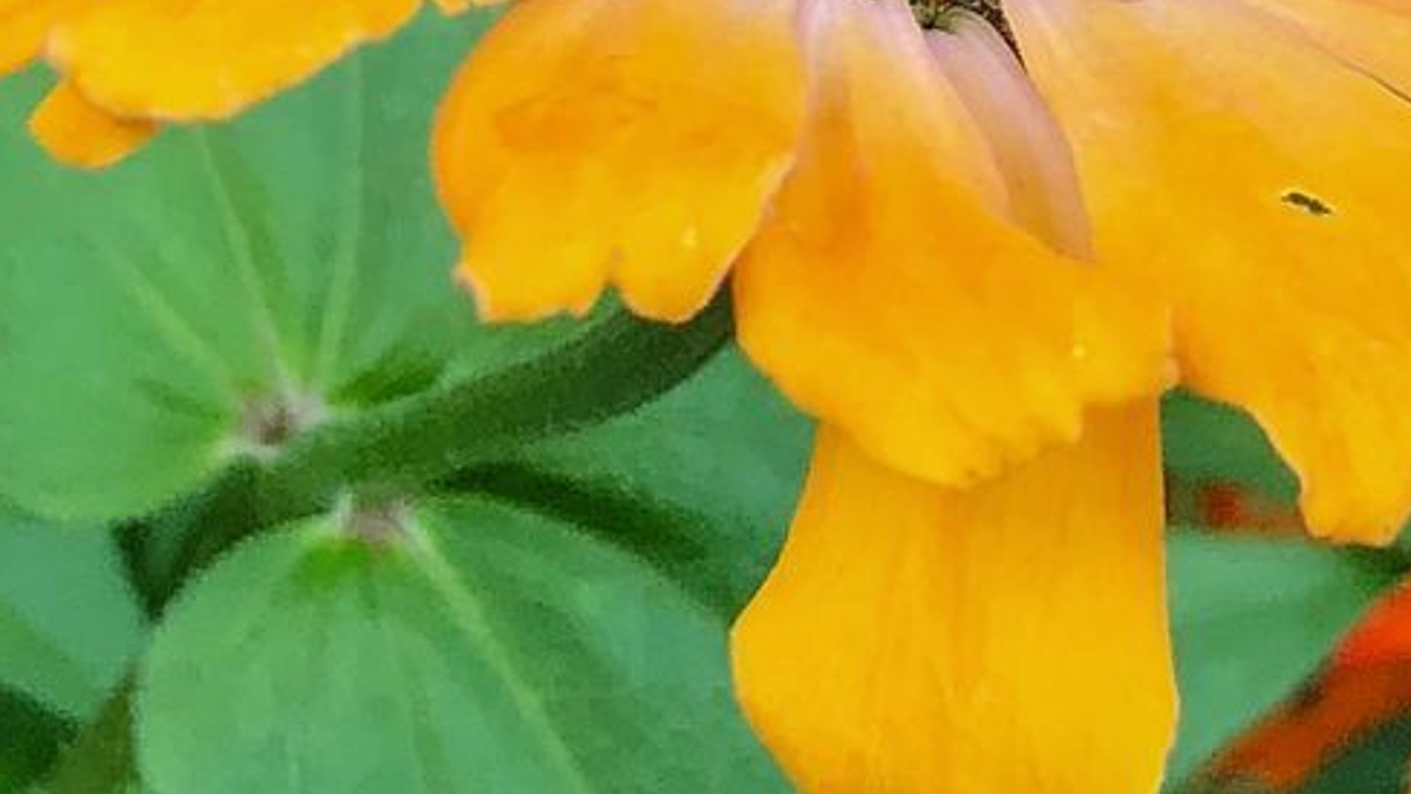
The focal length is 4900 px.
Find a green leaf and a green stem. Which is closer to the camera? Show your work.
Green leaf: at (128, 252), depth ~ 17.3 cm
Green stem: at (477, 420), depth ~ 15.2 cm
Comparison: 15.2 < 17.3
Closer: green stem
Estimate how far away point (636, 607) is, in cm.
16.0
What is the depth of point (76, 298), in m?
0.171
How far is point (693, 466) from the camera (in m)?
0.164
